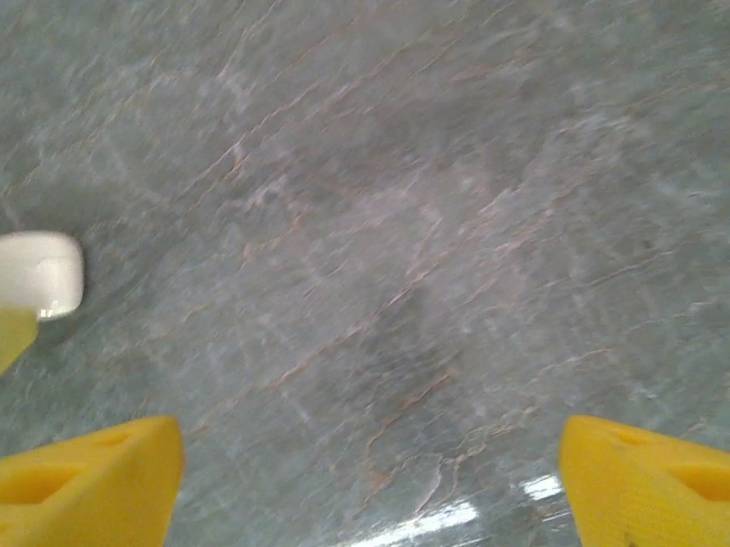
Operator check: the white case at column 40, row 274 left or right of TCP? It's left for the white case.
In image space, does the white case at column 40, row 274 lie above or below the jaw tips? In the image, the white case at column 40, row 274 is above the jaw tips.
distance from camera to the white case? Close to 9 inches.
